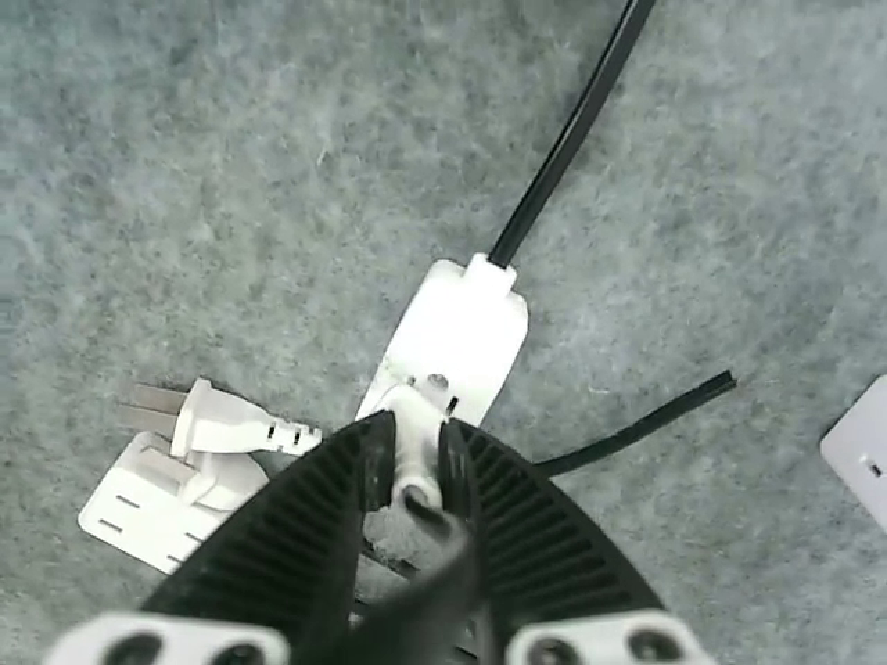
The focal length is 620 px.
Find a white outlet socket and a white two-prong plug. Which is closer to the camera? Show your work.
White outlet socket: pixel (451, 334), depth ≈ 14.6 cm
White two-prong plug: pixel (412, 478), depth ≈ 12.5 cm
Depths: 12.5 < 14.6
Answer: white two-prong plug
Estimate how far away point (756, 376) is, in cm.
17.3
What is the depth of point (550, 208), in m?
0.154
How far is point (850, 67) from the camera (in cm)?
13.8
